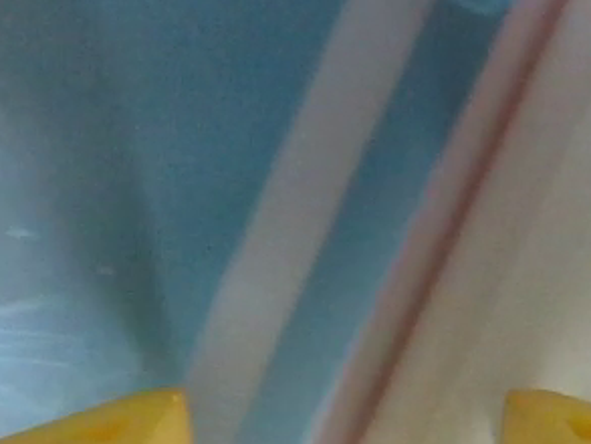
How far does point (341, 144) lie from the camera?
9.8 centimetres

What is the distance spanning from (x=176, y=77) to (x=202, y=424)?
0.149ft

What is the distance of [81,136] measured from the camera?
103 mm

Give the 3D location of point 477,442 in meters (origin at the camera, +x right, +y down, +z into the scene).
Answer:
(0.022, 0.026, 0.096)

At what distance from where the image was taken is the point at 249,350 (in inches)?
4.15

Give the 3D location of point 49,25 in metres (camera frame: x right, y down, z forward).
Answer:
(-0.031, -0.025, 0.100)

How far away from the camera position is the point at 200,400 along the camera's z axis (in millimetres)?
108

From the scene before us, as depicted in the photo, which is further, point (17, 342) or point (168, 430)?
point (17, 342)

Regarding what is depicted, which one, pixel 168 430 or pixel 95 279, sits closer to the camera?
pixel 168 430

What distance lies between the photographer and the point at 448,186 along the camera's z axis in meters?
0.097

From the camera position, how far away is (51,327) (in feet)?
0.358

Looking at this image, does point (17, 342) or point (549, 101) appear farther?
point (17, 342)

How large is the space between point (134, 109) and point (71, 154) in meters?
0.010

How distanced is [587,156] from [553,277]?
14mm

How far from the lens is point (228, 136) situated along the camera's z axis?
0.328 feet

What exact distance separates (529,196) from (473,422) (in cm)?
2.8

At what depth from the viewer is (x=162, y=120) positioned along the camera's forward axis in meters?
0.101

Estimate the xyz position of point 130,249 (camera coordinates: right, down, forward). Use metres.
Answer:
(-0.021, 0.003, 0.105)

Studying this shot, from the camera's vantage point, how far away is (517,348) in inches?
3.67
